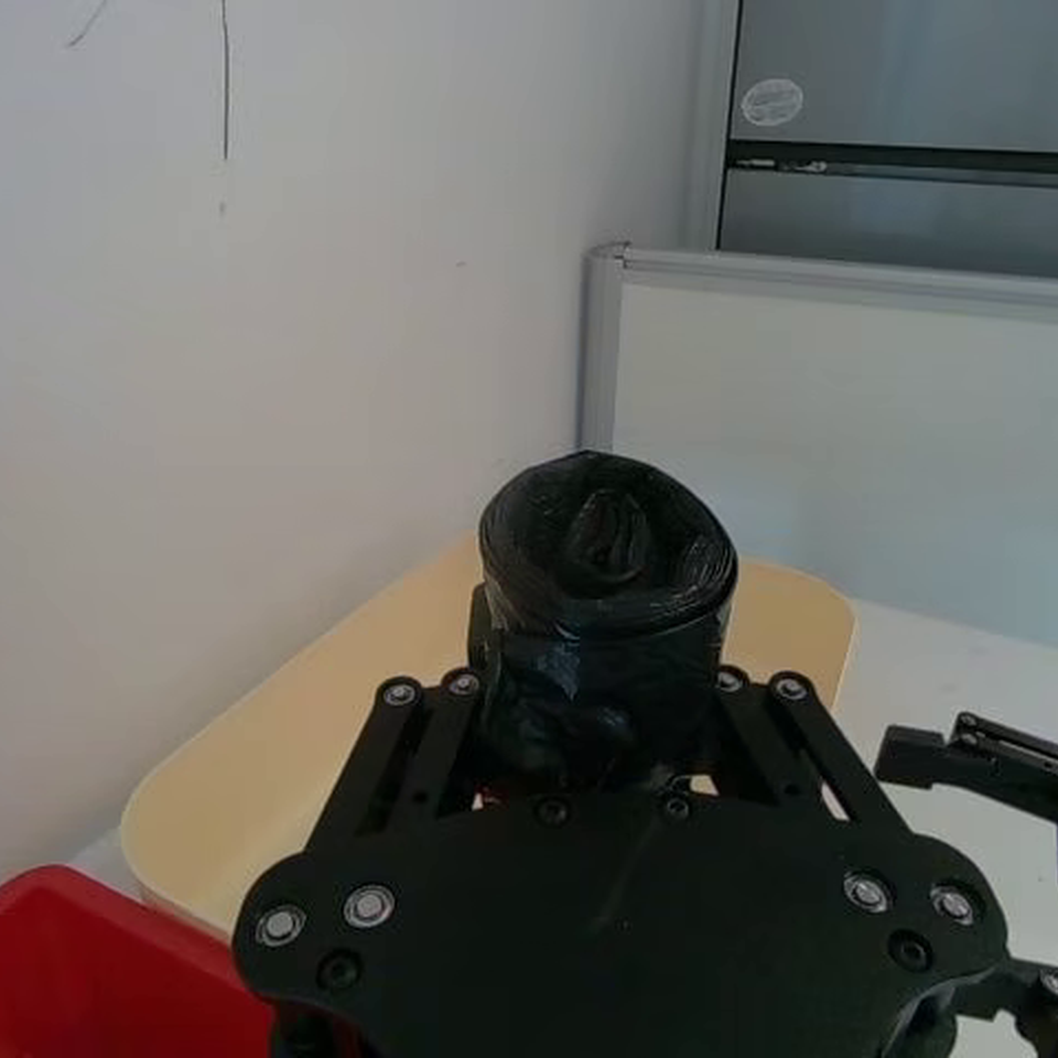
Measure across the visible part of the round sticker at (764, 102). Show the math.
Actual span ≈ 7.3 cm
Endpoints: (739, 102), (803, 102)
Span in pixels = 803 − 739 = 64 px
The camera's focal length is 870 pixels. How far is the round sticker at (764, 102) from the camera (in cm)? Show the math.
Distance from the camera = focal length × actual span ÷ span in pixels = 870 × 7.3 ÷ 64 = 99.2 cm
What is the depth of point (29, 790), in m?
0.40
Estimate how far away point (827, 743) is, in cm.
15.2
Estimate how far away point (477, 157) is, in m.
0.61
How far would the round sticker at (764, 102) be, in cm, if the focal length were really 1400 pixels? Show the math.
Distance from the camera = focal length × actual span ÷ span in pixels = 1400 × 7.3 ÷ 64 = 159.7 cm
